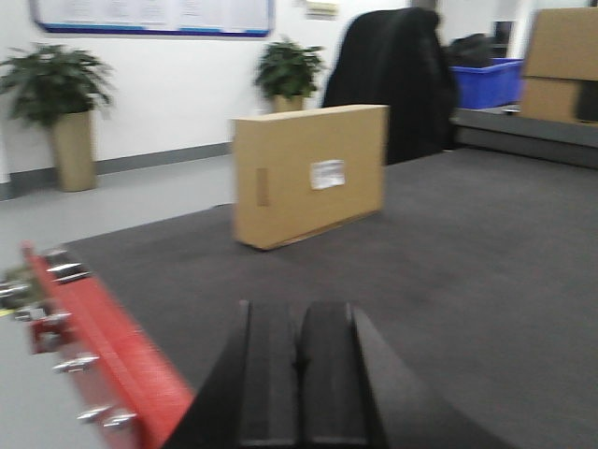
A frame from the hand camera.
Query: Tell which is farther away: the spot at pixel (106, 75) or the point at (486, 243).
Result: the spot at pixel (106, 75)
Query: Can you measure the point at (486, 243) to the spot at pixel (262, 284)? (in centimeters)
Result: 32.9 centimeters
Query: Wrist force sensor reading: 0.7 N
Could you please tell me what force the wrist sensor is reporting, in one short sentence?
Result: The wrist force sensor is reporting 0.7 N.
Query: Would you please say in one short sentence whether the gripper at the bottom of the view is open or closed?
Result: The gripper looks closed, or very nearly so.
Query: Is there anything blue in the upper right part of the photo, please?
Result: Yes, there is.
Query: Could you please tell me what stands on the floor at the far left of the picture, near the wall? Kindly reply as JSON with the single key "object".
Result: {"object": "potted plant"}
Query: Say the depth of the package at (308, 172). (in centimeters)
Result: 64.2 centimeters
